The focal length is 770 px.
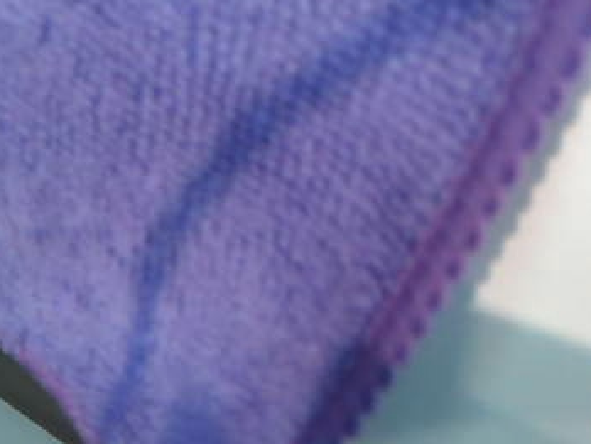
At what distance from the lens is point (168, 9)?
0.084 metres

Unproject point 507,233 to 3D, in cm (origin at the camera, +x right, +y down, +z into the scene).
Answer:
(2.0, 0.1, 7.6)

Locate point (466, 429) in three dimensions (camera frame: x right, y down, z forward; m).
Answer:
(0.019, 0.024, 0.087)

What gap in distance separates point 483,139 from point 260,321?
0.036 meters

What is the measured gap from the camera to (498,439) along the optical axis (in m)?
0.085

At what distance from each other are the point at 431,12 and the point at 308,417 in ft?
0.160

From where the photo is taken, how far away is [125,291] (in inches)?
4.17

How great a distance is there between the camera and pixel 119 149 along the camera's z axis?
0.095 m

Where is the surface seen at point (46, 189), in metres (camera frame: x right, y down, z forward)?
(-0.034, -0.004, 0.105)

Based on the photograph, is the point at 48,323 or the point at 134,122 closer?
the point at 134,122

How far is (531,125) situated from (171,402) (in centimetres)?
6.2

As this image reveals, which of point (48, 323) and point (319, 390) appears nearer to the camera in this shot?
point (319, 390)

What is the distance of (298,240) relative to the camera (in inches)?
3.37

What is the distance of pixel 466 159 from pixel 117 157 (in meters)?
0.045

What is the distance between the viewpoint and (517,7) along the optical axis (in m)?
0.066

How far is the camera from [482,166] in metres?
0.072

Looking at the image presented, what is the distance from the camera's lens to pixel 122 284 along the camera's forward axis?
10.6cm

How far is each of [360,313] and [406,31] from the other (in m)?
0.030

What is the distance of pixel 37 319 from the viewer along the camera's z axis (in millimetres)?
119

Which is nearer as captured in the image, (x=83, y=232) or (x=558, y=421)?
(x=558, y=421)
